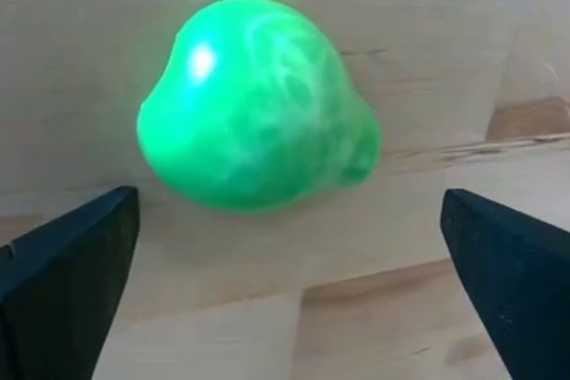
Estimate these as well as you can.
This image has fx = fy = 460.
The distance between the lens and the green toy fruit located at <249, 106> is 8.3 centimeters.
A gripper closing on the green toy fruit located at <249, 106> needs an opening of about 4.5 centimeters.
